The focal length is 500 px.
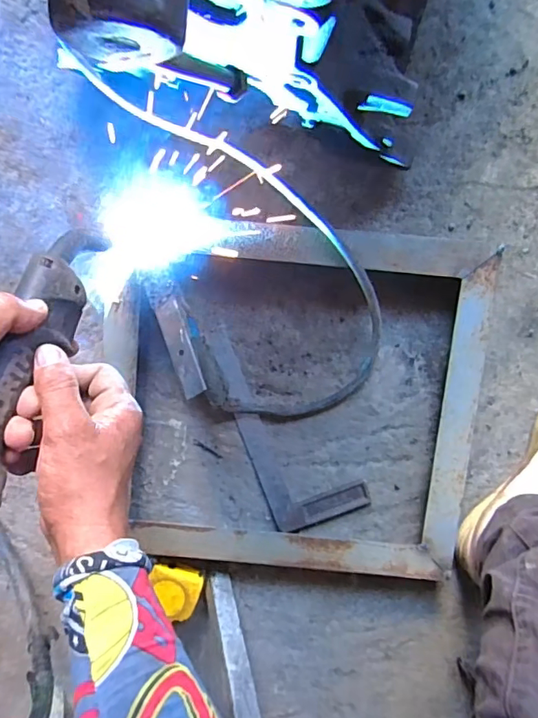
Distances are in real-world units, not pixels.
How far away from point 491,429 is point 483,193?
0.859ft

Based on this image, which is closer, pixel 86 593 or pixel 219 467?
pixel 86 593

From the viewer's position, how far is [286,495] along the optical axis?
22.66 inches

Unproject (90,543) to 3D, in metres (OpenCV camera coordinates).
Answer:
(-0.104, 0.108, 0.293)

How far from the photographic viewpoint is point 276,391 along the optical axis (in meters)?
0.567

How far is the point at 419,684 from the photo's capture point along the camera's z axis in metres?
0.612

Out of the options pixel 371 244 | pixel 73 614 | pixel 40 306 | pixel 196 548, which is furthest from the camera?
pixel 196 548

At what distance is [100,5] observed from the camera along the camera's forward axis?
0.363 ft

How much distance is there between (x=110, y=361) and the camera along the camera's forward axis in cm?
52.5

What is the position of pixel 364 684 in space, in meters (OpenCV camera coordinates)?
(0.117, 0.399, 0.613)

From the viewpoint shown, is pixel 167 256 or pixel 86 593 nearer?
pixel 86 593

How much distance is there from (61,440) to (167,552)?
0.297m

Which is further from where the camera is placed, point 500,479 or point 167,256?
point 500,479

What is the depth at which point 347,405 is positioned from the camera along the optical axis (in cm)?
56.7

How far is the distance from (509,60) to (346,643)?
2.238ft

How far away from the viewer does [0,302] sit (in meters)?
0.298

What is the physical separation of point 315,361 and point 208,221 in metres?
0.190

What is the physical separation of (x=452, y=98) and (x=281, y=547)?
515 millimetres

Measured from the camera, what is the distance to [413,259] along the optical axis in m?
0.504

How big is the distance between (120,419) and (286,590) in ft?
1.237

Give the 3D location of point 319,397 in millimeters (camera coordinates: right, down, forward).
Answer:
(57, 43, 566)

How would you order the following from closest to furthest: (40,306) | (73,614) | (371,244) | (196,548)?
(73,614)
(40,306)
(371,244)
(196,548)

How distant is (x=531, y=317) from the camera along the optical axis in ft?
1.833
